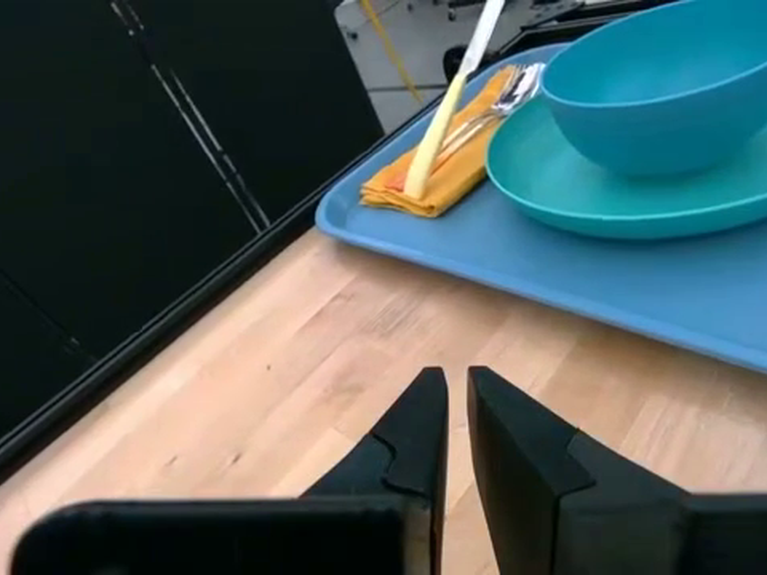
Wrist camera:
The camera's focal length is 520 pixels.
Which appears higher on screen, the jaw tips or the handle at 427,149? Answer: the handle at 427,149
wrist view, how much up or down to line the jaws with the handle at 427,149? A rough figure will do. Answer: 2 cm up
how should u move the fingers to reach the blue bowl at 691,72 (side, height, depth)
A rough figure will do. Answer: 19 cm to the right, 8 cm up, 29 cm forward
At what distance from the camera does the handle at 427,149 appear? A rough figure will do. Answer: 45 cm
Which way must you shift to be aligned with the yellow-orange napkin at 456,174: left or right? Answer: right
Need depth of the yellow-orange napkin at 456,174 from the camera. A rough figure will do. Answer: 44 cm
